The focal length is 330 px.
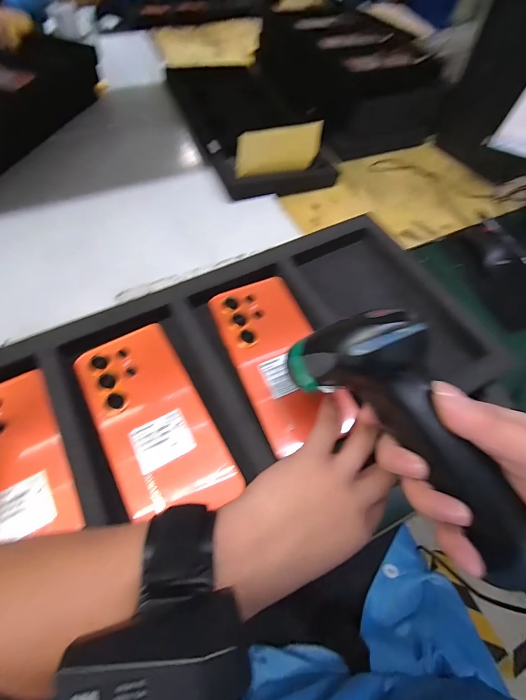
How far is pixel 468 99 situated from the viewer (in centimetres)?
65.0

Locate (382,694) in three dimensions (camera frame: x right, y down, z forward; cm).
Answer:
(10.5, 30.5, 29.9)

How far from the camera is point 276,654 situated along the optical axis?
40.4cm

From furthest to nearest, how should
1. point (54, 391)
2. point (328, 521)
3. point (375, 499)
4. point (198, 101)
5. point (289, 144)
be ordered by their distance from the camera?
point (198, 101) → point (289, 144) → point (54, 391) → point (375, 499) → point (328, 521)

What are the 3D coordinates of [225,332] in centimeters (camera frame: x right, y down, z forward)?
(-3.5, -1.6, 30.8)

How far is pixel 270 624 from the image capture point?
0.445 metres

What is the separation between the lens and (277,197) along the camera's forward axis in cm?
60.6

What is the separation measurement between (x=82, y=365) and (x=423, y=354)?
0.261 m

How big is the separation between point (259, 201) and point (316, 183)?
4.88 inches

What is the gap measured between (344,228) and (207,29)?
1.103 meters

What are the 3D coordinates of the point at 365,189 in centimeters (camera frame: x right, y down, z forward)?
(19.9, -31.4, 64.3)

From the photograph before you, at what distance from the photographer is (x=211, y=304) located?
1.052 feet

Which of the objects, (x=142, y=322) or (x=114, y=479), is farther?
(x=142, y=322)

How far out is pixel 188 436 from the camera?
0.258m

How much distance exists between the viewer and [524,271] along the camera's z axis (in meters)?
0.570

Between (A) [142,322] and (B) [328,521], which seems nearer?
(B) [328,521]

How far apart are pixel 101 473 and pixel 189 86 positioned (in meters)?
0.739

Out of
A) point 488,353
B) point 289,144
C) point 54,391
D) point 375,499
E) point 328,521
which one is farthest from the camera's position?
point 289,144

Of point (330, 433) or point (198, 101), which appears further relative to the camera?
point (198, 101)

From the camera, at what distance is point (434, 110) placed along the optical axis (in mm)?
708

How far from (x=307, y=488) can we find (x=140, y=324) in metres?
0.202

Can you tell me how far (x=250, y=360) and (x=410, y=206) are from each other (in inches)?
20.02

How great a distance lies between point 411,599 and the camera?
459 millimetres
